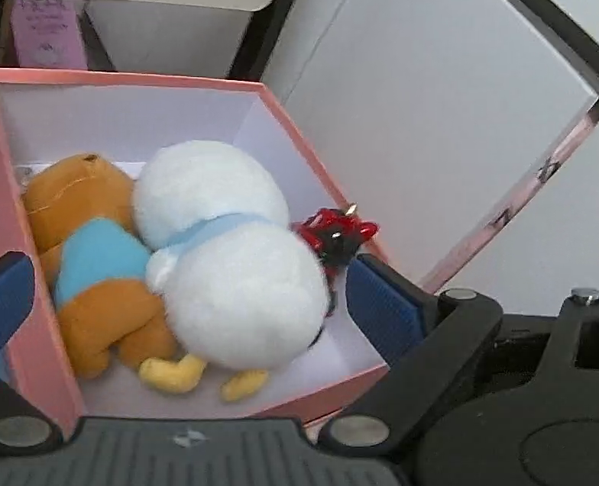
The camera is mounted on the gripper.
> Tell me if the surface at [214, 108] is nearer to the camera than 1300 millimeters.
yes
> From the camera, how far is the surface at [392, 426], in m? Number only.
0.070
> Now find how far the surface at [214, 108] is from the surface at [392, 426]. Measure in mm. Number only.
558
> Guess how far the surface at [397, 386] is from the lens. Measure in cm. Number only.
7.9
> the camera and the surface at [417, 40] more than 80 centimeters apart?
no
